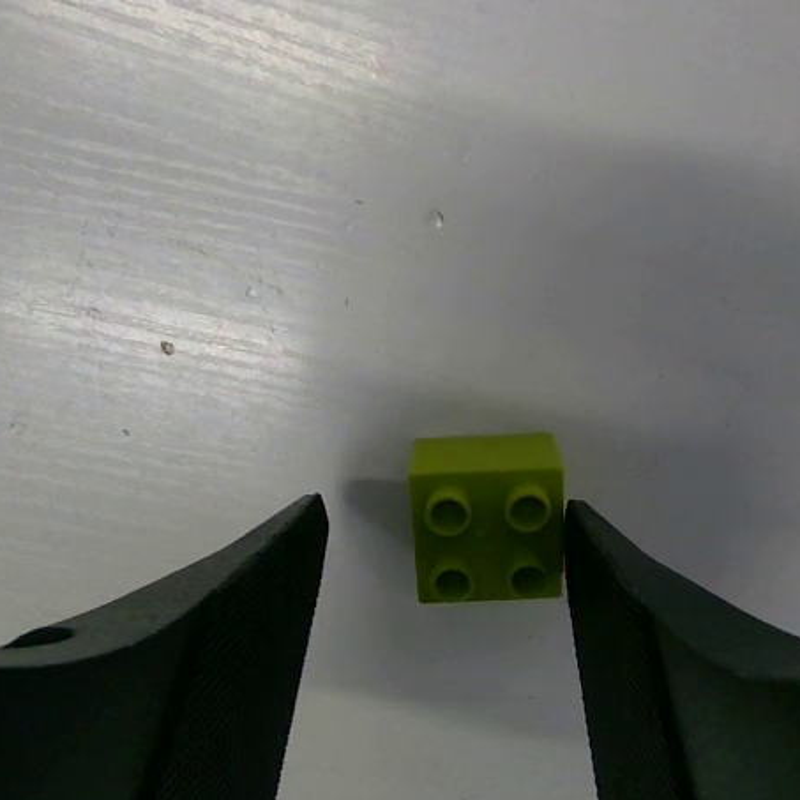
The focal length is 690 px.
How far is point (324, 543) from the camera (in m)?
0.151
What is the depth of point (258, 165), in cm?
13.5
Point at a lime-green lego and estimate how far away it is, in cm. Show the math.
Location: (488, 516)
Opposite edges: (484, 434), (492, 599)
Size in pixels = sqrt((492 - 484)^2 + (599 - 434)^2) = 165 px
Actual size: about 3.5 cm
Depth = focal length * actual size / size in pixels = 690 * 3.5 / 165 = 14.6 cm
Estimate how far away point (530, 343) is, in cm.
14.7
